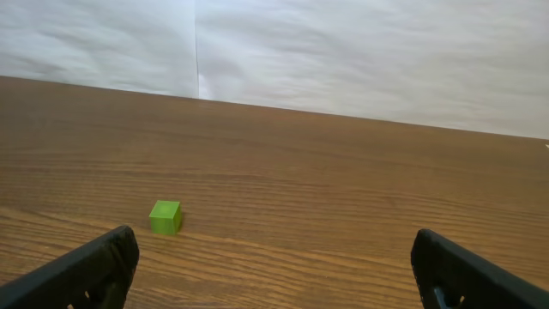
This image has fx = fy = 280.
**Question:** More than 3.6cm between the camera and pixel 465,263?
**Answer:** Yes

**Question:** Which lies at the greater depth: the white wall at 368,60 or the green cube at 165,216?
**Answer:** The white wall is the more distant one.

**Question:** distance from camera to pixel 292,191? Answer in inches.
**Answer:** Looks like 15.5in.

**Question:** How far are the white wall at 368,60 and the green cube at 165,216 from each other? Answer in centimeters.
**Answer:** I'd say 47.4cm.

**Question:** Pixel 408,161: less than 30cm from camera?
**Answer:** No

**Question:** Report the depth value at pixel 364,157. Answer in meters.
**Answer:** 0.488m.

